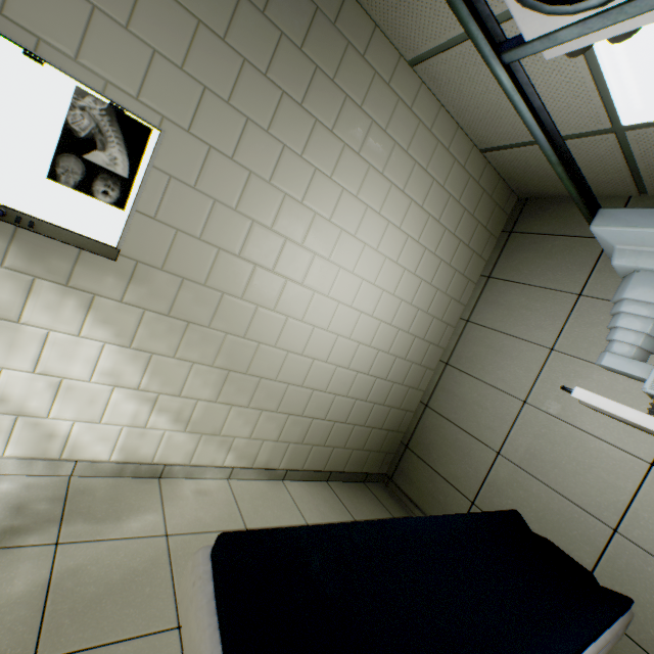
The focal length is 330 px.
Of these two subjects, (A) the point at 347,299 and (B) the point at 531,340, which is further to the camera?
(B) the point at 531,340

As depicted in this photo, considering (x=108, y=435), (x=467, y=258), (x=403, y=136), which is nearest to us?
(x=108, y=435)

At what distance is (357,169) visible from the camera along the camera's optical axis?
7.63ft

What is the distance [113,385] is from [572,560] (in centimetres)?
283

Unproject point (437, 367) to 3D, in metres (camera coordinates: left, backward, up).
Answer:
(-1.17, -3.46, -0.43)

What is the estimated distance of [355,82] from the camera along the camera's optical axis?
2.13 m

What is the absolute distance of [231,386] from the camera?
7.65 feet

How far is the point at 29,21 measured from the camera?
136 cm

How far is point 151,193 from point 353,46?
1554 millimetres

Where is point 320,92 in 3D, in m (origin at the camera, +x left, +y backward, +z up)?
(0.04, -2.04, 1.46)

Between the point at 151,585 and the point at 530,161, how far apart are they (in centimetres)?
379

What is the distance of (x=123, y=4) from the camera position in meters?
1.49

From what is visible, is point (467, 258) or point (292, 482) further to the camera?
point (467, 258)

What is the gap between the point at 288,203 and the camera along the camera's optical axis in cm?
215

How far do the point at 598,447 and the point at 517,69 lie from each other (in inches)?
94.6

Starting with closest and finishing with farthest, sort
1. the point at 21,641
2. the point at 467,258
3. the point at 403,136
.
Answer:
1. the point at 21,641
2. the point at 403,136
3. the point at 467,258

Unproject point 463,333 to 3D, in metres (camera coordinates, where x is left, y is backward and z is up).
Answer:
(-1.39, -3.34, -0.07)

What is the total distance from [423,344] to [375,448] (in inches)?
46.0

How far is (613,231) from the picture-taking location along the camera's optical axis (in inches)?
71.0

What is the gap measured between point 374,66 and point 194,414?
2.63 m

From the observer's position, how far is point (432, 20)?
6.18 feet

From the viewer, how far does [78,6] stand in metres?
1.42

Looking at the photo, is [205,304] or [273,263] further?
[273,263]
